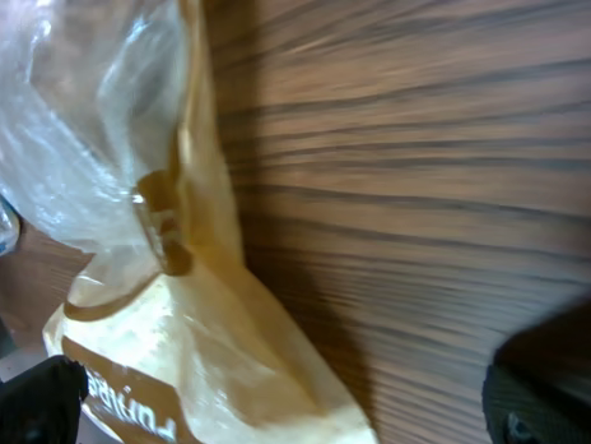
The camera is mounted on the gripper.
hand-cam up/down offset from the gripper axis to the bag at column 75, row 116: up: 5.5 centimetres
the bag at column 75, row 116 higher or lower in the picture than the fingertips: higher
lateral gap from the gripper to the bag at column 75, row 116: left: 4.9 centimetres
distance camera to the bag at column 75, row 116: 9.4 centimetres
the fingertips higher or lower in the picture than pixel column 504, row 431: higher
